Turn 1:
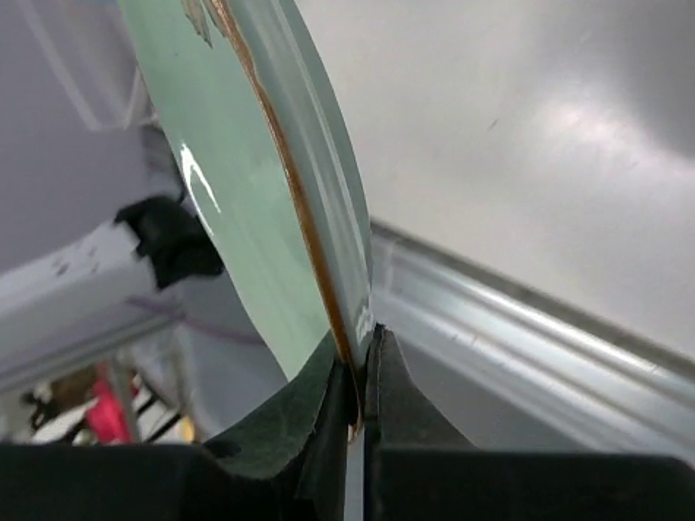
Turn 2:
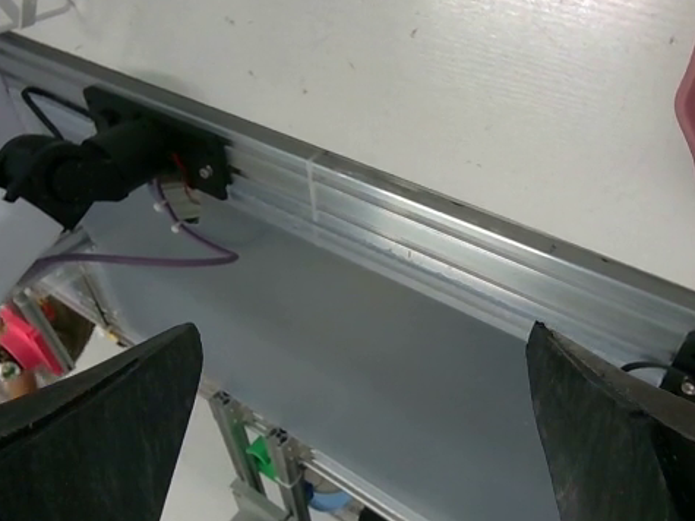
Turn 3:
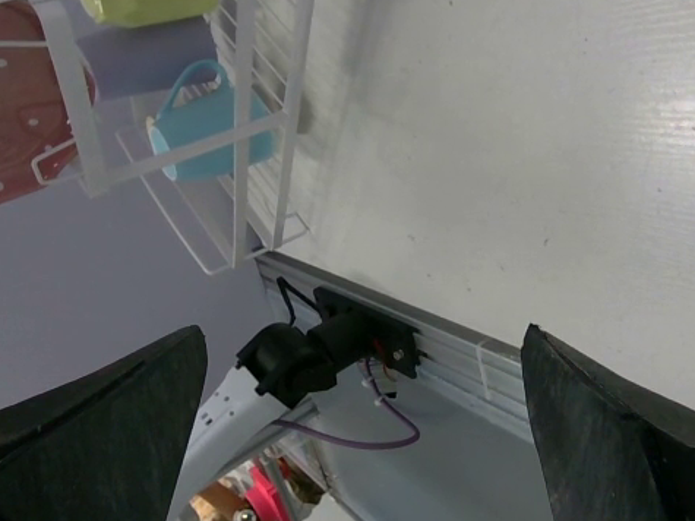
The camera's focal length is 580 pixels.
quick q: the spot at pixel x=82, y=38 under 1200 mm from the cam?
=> yes
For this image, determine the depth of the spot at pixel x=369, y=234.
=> The z-distance from the camera to the spot at pixel x=369, y=234 is 617 mm.
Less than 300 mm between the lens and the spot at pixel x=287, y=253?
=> no
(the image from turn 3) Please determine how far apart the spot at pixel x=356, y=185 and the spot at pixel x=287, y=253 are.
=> Going straight from the spot at pixel x=356, y=185 to the spot at pixel x=287, y=253 covers 271 mm.
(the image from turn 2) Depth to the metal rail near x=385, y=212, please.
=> The depth at the metal rail near x=385, y=212 is 455 mm.
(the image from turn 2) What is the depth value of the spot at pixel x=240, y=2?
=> From the lens, the spot at pixel x=240, y=2 is about 424 mm away.
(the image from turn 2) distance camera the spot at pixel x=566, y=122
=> The depth at the spot at pixel x=566, y=122 is 322 mm.
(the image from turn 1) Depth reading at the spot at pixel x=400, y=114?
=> The distance between the lens and the spot at pixel x=400, y=114 is 446 mm.
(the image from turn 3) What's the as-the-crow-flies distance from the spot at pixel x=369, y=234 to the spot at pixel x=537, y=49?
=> As the crow flies, the spot at pixel x=369, y=234 to the spot at pixel x=537, y=49 is 302 mm.
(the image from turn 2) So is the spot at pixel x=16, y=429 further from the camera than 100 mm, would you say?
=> no
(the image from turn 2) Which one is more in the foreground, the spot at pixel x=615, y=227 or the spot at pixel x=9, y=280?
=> In the comparison between the spot at pixel x=615, y=227 and the spot at pixel x=9, y=280, the closer to the camera is the spot at pixel x=615, y=227.
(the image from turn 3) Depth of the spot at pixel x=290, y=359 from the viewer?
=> The depth at the spot at pixel x=290, y=359 is 619 mm.
